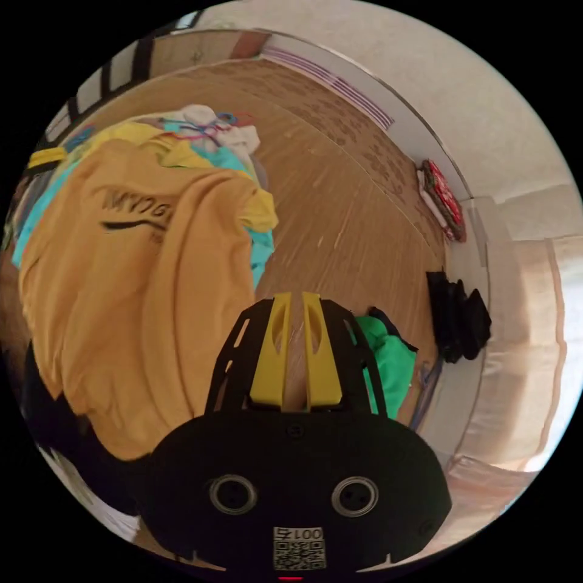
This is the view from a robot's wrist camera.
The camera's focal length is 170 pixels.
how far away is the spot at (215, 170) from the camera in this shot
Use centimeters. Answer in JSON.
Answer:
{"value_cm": 24.1}
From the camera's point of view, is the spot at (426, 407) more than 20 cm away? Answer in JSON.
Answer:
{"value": true}
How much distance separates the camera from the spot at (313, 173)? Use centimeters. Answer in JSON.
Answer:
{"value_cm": 45.9}
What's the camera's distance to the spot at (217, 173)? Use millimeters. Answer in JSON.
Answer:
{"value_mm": 241}
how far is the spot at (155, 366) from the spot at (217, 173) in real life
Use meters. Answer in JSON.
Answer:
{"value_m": 0.329}
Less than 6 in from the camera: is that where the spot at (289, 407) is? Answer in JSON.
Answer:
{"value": false}
